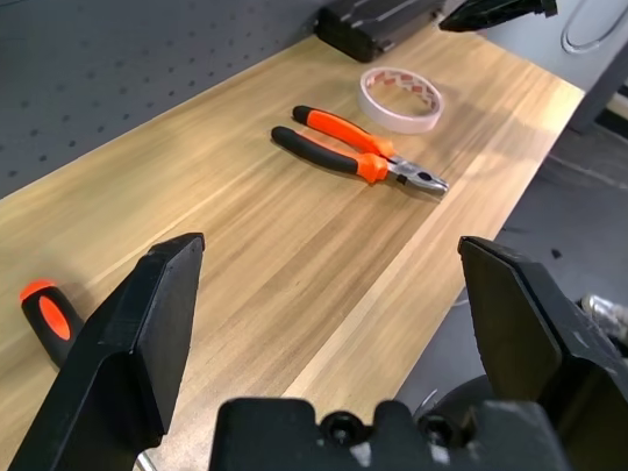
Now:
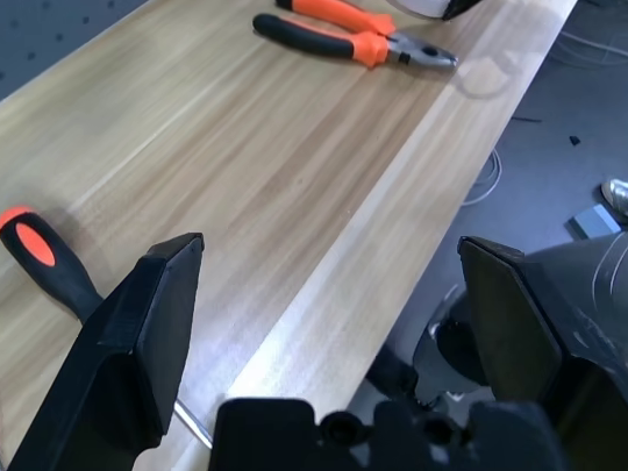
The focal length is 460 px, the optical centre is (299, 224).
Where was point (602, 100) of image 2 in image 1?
[584, 219]
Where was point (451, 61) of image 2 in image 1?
[442, 186]
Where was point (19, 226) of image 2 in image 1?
[42, 299]
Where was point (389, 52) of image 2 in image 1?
[388, 172]
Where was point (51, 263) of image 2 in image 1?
[67, 337]
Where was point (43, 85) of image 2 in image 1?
[79, 168]
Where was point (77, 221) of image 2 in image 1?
[92, 297]
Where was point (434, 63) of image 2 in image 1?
[427, 186]
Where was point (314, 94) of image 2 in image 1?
[319, 203]
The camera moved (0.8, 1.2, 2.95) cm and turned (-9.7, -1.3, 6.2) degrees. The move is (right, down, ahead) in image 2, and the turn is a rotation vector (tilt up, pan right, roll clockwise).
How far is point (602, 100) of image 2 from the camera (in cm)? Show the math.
In image 1: (584, 219)
Lens distortion: small
Corrected for the turn = (584, 219) rotated by (9.7, 1.3, -6.2) degrees = (599, 107)
Disparity in y = 107 - 100 = 7 px, too small to triangulate
Depth ≈ 121.9 cm
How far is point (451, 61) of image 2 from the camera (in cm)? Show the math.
In image 1: (442, 186)
Lens distortion: small
Corrected for the turn = (442, 186) rotated by (9.7, 1.3, -6.2) degrees = (449, 89)
Disparity in y = 89 - 61 = 28 px
Pixels from centre = 89 - 224 = -135 px
Depth = (focal length × move down - pixels from centre × move ahead) / disparity = (460 × 1.2 - (-135) × 2.95) / 28 = (552 - (-398.25)) / 28 = 950.25 / 28 = 33.9 cm
